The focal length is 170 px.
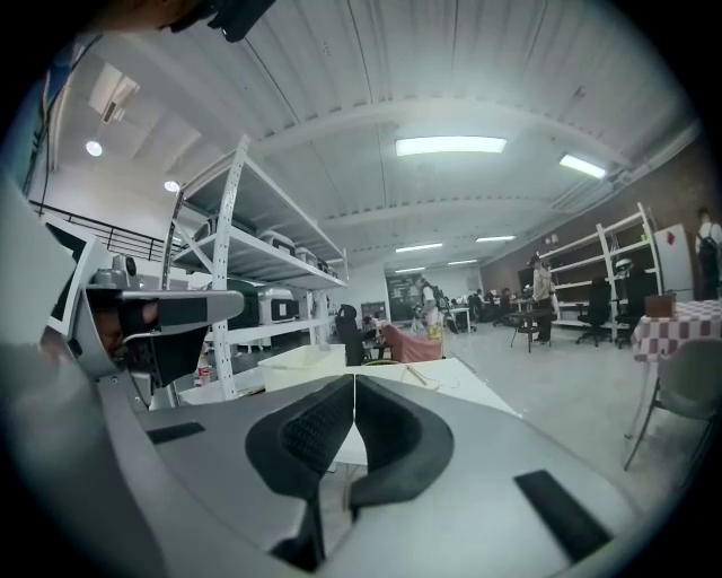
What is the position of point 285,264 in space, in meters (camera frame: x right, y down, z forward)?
(-0.502, -0.198, 1.128)

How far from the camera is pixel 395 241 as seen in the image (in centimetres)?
450.7

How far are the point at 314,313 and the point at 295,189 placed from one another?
6.101 feet

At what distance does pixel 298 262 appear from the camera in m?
1.10

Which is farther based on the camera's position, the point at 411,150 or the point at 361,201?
the point at 361,201

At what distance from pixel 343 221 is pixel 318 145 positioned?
64.04 inches

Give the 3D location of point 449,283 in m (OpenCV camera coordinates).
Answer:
(3.125, -0.317, 5.434)

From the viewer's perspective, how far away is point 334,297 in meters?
6.04

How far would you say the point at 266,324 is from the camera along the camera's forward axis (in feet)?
3.18

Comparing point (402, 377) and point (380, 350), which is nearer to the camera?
point (402, 377)

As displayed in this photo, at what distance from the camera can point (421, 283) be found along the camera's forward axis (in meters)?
2.53

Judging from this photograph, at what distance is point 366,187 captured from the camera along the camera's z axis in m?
2.35

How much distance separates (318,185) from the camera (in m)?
2.19

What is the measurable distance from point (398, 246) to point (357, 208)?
7.789 ft

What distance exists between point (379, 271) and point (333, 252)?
154.02 inches

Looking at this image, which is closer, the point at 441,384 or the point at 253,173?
the point at 441,384

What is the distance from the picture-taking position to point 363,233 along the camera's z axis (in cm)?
387.6

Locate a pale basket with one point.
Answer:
[301,365]
